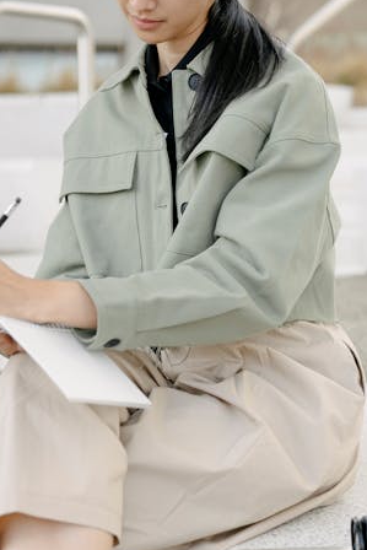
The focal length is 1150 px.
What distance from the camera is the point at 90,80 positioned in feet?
14.7

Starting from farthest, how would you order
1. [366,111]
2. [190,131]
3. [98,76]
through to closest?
[98,76], [366,111], [190,131]

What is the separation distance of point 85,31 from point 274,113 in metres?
2.99

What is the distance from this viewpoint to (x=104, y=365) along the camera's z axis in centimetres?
158

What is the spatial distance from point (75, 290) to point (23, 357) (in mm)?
136

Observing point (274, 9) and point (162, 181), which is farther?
point (274, 9)

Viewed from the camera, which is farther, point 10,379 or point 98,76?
point 98,76

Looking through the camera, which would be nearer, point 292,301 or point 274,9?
point 292,301

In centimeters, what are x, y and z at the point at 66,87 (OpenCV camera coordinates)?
(-107, -172, 1049)

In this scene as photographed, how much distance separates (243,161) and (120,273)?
30 centimetres

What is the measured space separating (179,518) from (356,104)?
8370mm

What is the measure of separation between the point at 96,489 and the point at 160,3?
74cm

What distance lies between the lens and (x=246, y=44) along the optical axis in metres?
1.80

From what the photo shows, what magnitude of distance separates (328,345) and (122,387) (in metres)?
0.42

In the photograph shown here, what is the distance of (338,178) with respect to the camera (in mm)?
5422

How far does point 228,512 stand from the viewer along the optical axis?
161 cm

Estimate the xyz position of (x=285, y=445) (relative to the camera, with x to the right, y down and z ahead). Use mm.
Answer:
(148, 247, 1686)

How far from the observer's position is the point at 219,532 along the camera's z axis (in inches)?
63.5

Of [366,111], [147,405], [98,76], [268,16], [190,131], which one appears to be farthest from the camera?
[268,16]

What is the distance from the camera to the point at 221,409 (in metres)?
1.67

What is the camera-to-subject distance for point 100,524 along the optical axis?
1.43 m

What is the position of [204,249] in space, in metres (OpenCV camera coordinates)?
(0.03, -0.04, 1.71)

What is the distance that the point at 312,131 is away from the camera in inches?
66.2
